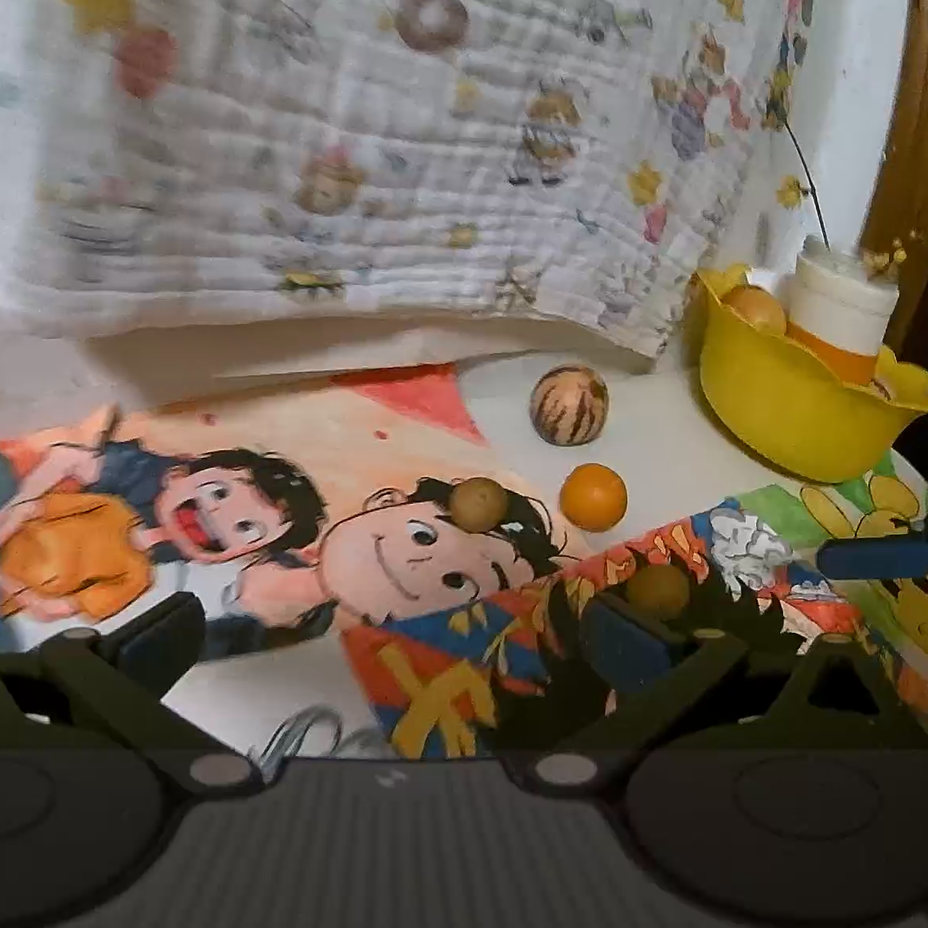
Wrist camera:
Depth check: is the printed white cloth at <307, 142> closer to or farther from the camera than the yellow bowl at <794, 412> is? Answer closer or farther. Answer: Closer
For the printed white cloth at <307, 142>, the stationary target, which direction must the yellow bowl at <794, 412> be moved horizontally in the image? Answer: Left
Thinking about the pale fruit at <755, 306>, would the printed white cloth at <307, 142> need to go farther away from the camera or closer to the camera to end up in the same spot? Answer: Farther
Does the striped round fruit at <568, 406> have a width below 100 mm? Yes or no? Answer: Yes
Given the pale fruit at <755, 306>, is the striped round fruit at <568, 406> left or right of it in the image? Answer: Left
Direction in the image for moving the striped round fruit at <568, 406> to the printed white cloth at <307, 142>? Answer up or down. Answer: Up
